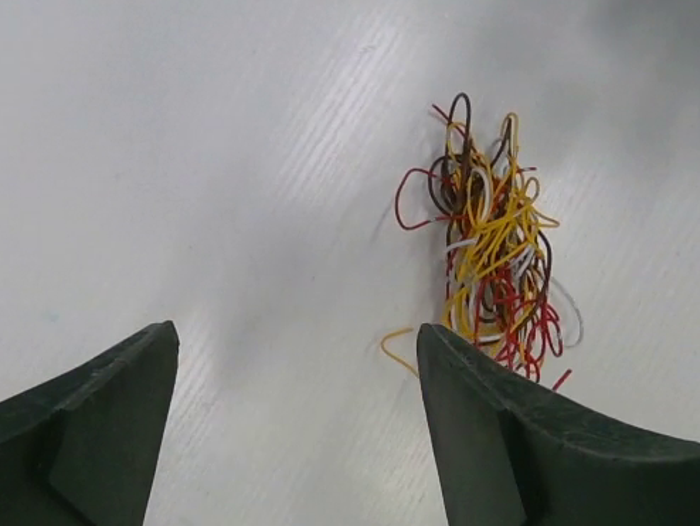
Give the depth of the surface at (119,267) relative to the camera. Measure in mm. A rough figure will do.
269 millimeters
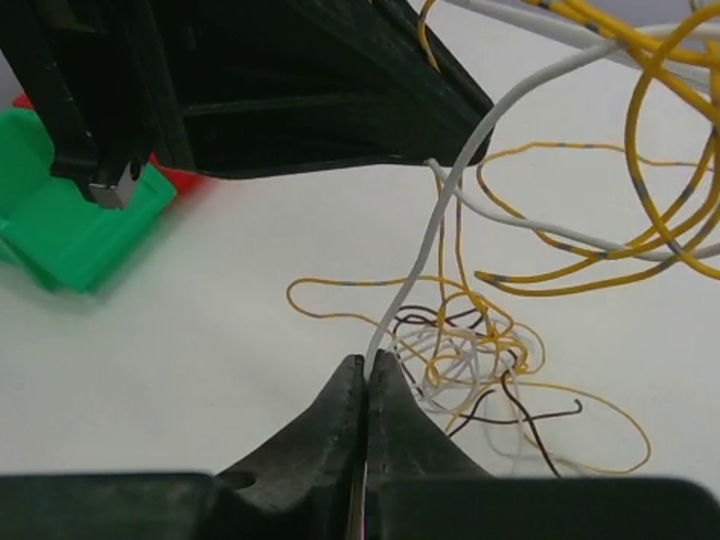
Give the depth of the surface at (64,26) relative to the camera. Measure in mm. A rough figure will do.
122 millimeters
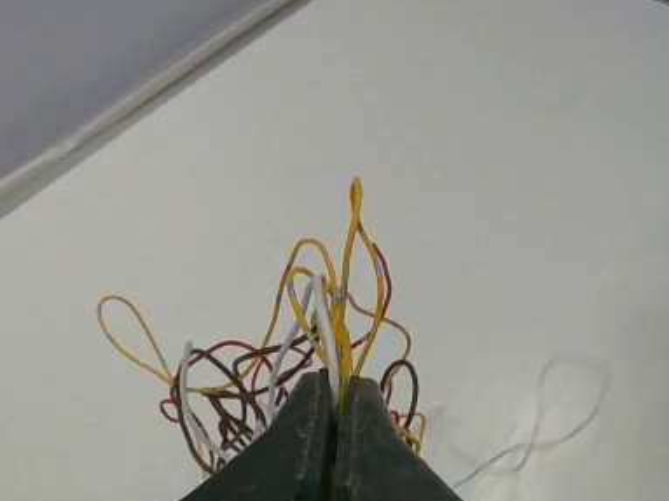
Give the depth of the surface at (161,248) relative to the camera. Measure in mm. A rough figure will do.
528 millimeters
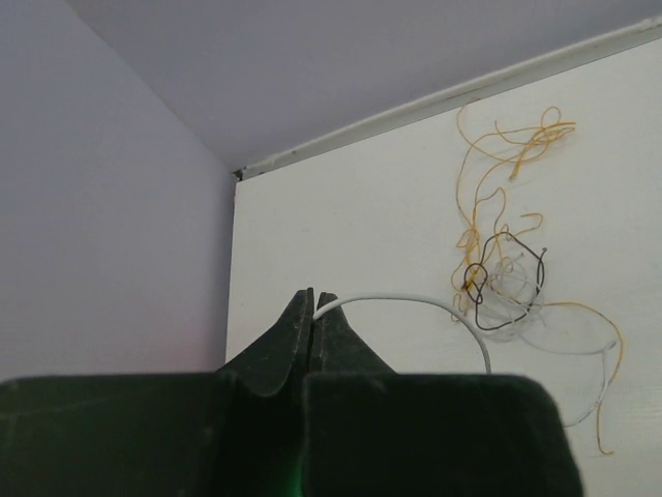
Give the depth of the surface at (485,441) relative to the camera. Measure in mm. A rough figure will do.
31 millimeters
